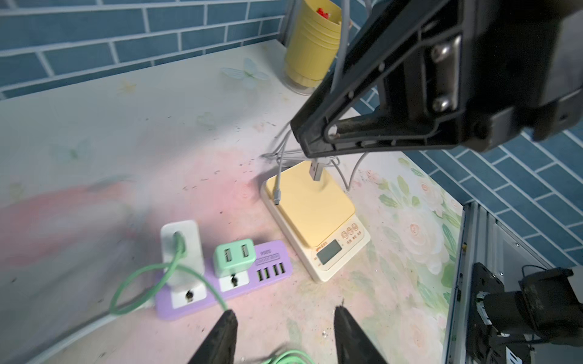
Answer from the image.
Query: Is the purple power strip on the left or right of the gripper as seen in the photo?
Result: left
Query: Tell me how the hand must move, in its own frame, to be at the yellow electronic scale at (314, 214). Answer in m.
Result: 0.046 to the right, 0.082 down and 0.209 forward
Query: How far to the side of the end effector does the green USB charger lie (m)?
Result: 0.052 to the left
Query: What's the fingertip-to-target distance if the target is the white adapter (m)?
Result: 0.134
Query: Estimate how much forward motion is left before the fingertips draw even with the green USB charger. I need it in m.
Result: 0.097
